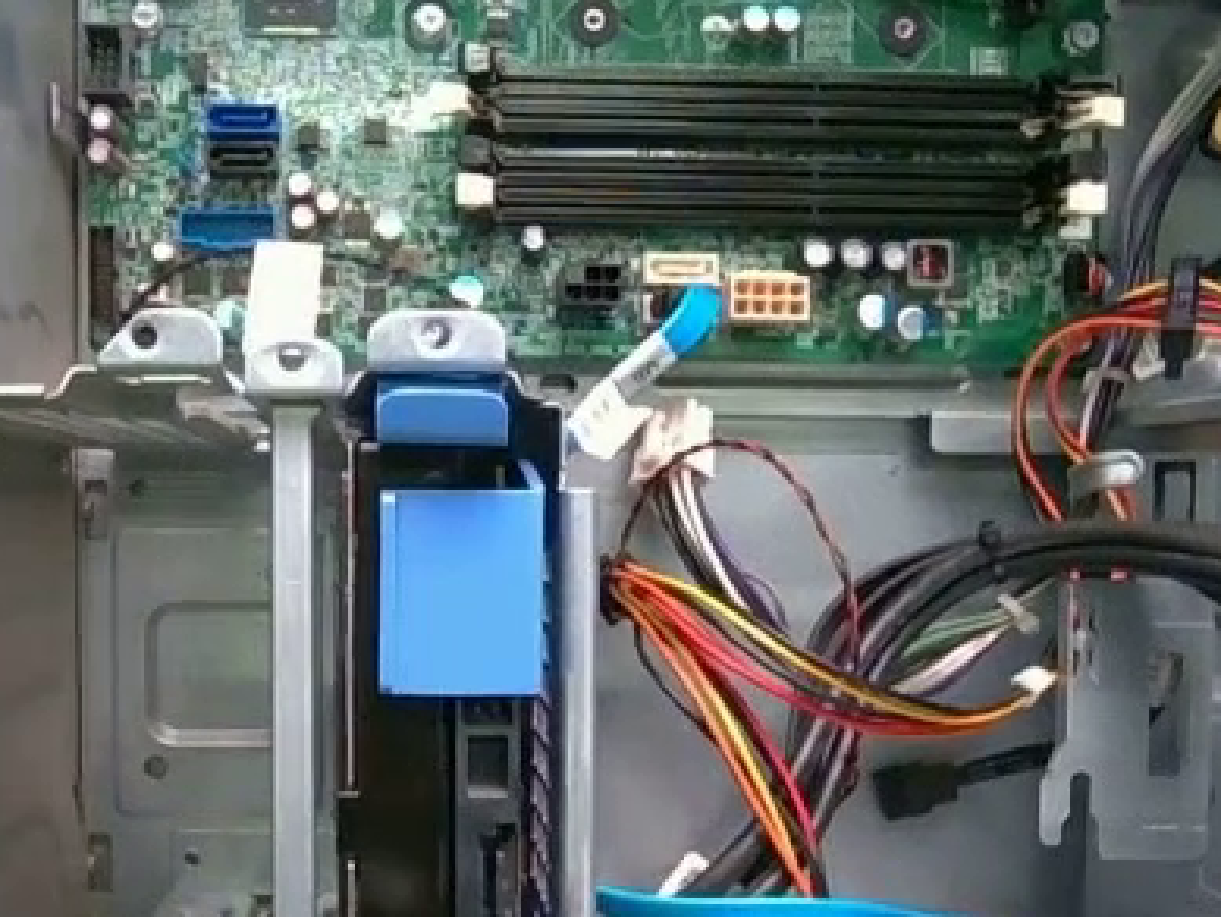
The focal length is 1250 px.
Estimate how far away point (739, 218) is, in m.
0.290
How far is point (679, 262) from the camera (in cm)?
28.8
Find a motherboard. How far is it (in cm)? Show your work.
Pixel: (554, 48)
Opposite edges: (86, 75), (1097, 75)
Apparent span = 1097 - 86 = 1011 px
Actual span ≈ 24.0 cm
Depth = focal length × actual span / apparent span = 1250 × 24.0 / 1011 = 29.7 cm
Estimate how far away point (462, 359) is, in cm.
15.2
